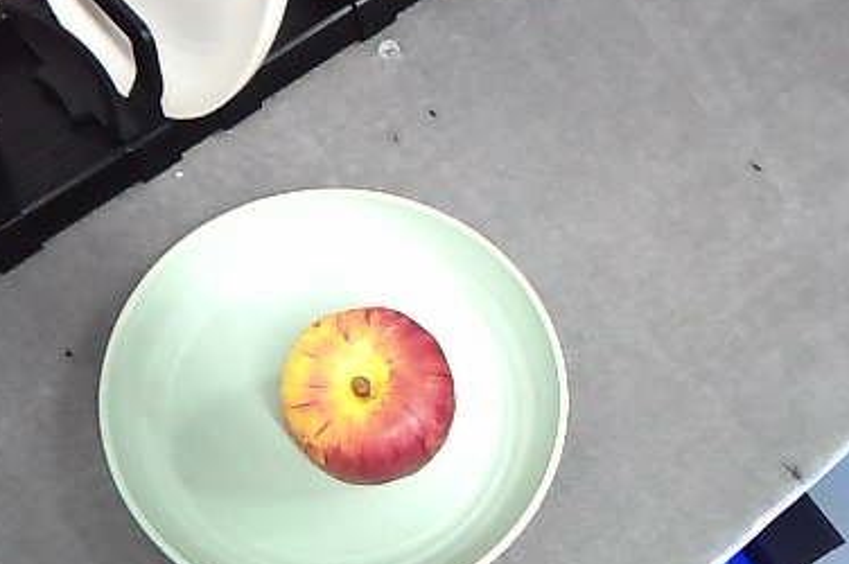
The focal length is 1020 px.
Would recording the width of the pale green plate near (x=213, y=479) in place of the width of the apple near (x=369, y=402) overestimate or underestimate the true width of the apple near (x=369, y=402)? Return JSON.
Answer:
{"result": "overestimate"}
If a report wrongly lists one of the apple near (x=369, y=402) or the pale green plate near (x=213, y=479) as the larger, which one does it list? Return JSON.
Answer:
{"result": "the apple"}
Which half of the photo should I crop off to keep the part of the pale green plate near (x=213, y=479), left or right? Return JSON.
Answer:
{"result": "right"}
